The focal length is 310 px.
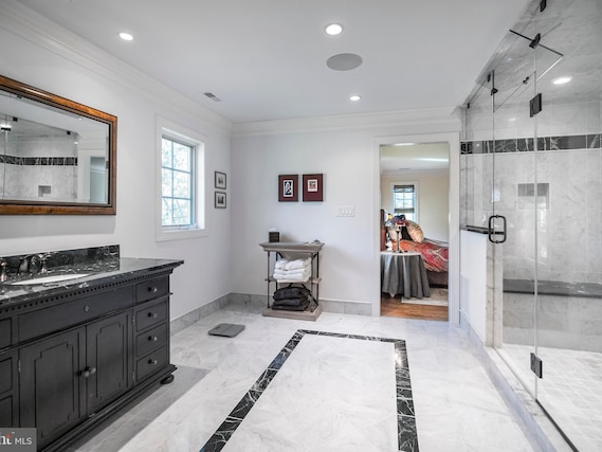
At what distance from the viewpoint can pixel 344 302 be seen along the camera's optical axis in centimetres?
395

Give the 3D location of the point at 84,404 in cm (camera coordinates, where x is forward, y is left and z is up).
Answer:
(163, 113, -94)

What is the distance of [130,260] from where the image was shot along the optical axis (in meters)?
2.33

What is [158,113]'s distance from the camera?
9.78 feet

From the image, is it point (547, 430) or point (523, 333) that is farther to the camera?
point (523, 333)

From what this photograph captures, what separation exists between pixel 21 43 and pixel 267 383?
269cm

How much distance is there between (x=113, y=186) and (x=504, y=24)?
118 inches

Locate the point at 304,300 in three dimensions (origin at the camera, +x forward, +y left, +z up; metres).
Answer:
(3.83, -0.04, -0.91)

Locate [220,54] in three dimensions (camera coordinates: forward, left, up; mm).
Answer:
(2396, 617, 1317)

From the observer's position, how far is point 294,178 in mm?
4059

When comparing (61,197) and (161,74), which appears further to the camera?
(161,74)

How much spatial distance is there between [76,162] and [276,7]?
171 cm

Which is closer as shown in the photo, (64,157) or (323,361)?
(64,157)

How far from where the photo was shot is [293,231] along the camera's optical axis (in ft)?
13.5

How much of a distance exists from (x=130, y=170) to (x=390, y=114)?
2.87 metres

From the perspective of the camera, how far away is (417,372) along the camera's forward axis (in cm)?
245

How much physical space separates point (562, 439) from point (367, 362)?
128cm

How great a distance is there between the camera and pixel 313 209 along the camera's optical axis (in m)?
4.05

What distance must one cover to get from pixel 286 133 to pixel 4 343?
3462mm

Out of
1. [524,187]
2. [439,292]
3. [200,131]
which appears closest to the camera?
[524,187]

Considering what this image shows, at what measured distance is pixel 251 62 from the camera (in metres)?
2.53

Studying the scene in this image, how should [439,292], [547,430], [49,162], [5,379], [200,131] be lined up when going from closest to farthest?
1. [5,379]
2. [547,430]
3. [49,162]
4. [200,131]
5. [439,292]

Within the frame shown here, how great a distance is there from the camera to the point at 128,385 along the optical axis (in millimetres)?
1910
